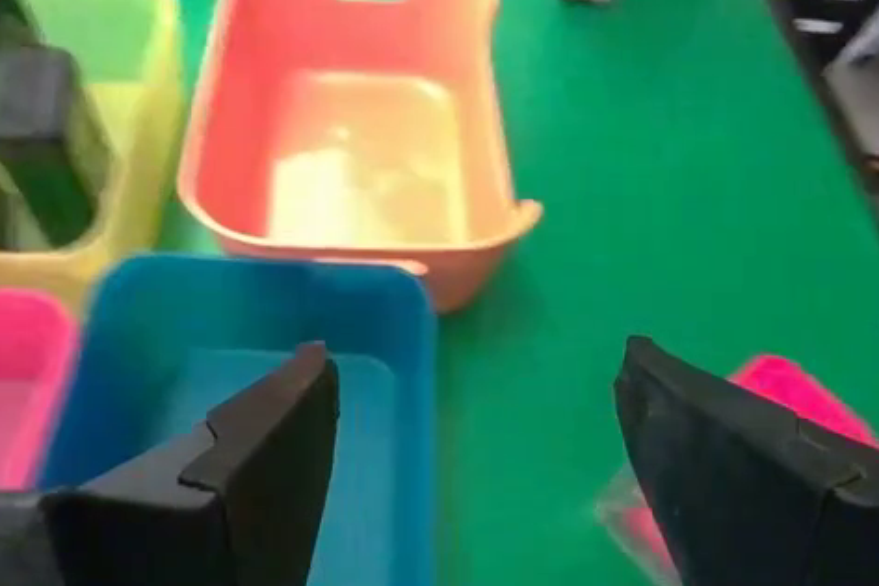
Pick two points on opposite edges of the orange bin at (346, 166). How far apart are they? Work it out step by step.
True size: about 14.6 cm
Edge pixels: (201, 79), (505, 150)
Size in pixels = sqrt((505 - 201)^2 + (150 - 79)^2) = 312 px
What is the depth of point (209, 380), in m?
0.274
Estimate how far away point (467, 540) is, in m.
0.251
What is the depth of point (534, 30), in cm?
45.2
